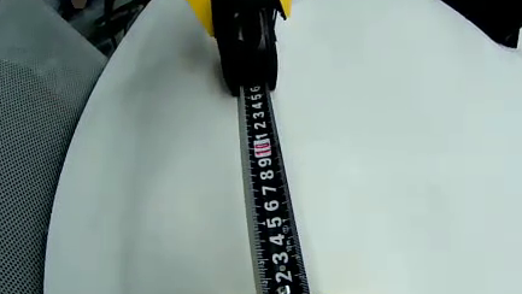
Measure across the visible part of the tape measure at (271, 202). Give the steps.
True size: about 2.3 cm
Opposite edges: (249, 206), (289, 199)
Size in pixels = sqrt((289 - 249)^2 + (206 - 199)^2) = 41 px
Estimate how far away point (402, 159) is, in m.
0.164
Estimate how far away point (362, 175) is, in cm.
16.0
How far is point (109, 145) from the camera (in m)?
0.187
